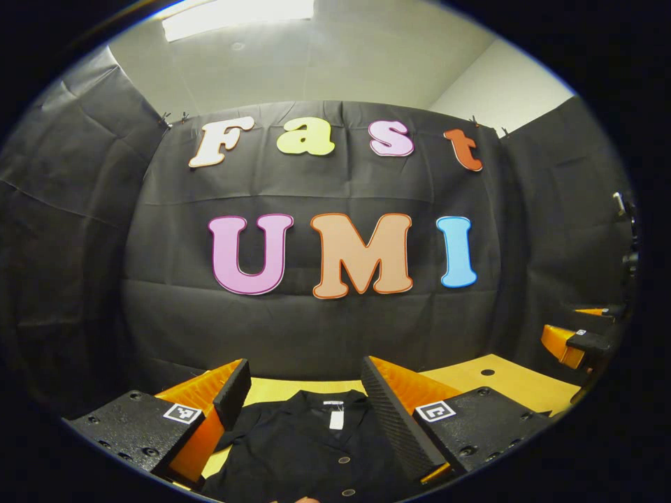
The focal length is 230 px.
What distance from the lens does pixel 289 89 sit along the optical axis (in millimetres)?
1493

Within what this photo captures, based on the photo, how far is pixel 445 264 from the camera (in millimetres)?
679

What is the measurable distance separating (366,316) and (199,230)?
65.4cm

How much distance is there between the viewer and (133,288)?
578 millimetres

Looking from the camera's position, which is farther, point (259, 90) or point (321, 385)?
point (259, 90)

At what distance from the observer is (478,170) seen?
2.391ft

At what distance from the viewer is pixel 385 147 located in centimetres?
76.6

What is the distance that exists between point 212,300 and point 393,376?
0.675m

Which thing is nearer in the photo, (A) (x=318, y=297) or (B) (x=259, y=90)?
(A) (x=318, y=297)

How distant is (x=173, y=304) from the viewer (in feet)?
1.965

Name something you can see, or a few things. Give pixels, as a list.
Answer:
- black buttoned shirt (307, 455)
- wooden table (491, 380)

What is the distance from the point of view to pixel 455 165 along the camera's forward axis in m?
0.740

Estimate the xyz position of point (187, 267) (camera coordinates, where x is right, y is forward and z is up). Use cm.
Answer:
(-50.4, 63.6, -6.1)

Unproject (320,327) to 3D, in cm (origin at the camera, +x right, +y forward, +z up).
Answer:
(-4.1, 64.1, -26.7)

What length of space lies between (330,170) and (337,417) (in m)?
0.839

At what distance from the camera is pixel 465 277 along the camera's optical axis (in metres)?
0.664

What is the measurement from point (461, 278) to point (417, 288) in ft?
0.562
